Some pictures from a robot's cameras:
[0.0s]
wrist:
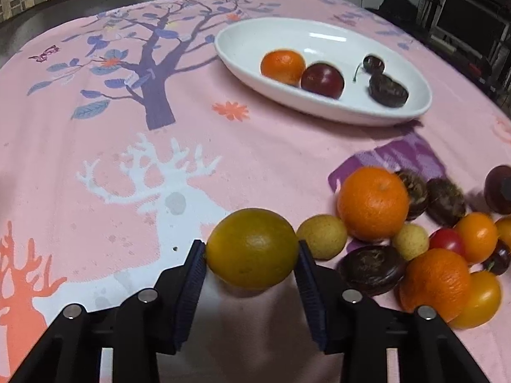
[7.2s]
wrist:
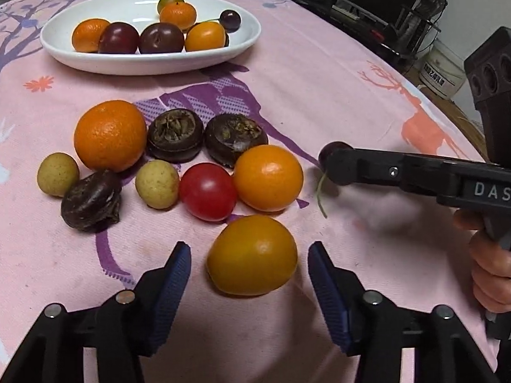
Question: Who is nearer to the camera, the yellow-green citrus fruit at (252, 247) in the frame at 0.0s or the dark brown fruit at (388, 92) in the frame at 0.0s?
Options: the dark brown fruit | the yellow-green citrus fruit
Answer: the yellow-green citrus fruit

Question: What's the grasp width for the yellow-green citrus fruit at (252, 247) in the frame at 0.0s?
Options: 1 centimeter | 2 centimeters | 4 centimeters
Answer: 4 centimeters

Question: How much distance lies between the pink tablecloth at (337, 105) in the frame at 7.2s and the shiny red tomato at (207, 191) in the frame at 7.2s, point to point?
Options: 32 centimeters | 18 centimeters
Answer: 18 centimeters

